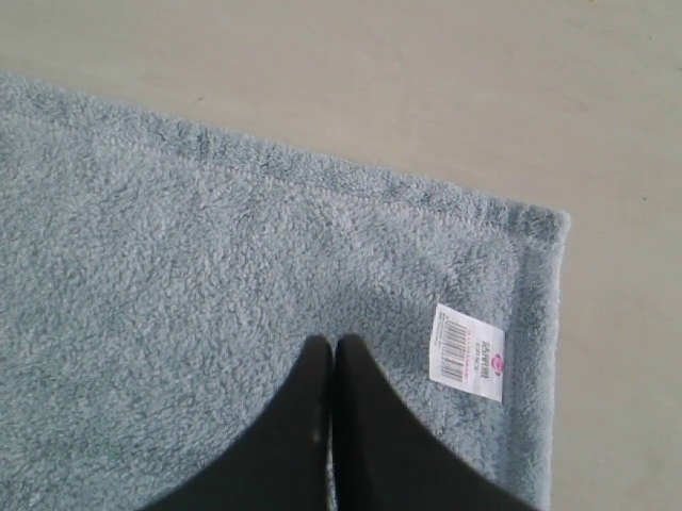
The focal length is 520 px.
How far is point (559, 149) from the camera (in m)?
0.272
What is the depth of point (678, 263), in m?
0.260
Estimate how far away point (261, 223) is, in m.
0.232
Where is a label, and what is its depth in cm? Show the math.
Position in the image: (468, 352)
Opposite edges: (458, 389), (479, 319)
Size in the image = √((479 - 458)² + (389 - 319)²) = 73 px
Real size ≈ 3.1 cm
Depth = focal length × real size / size in the image = 520 × 3.1 / 73 = 22.1 cm
